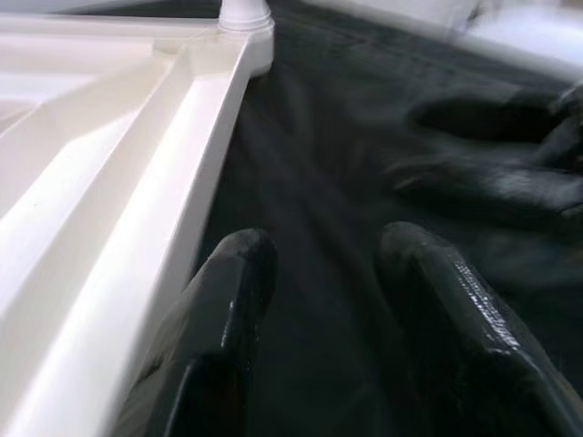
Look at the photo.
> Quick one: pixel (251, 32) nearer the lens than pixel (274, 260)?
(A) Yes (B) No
(B) No
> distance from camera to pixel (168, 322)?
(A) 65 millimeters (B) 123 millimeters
(A) 65 millimeters
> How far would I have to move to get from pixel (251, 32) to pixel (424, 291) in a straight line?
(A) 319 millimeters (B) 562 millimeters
(A) 319 millimeters
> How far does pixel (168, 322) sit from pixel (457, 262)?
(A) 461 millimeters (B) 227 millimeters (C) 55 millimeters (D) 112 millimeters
(C) 55 millimeters
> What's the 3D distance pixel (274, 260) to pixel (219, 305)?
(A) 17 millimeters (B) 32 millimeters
(B) 32 millimeters
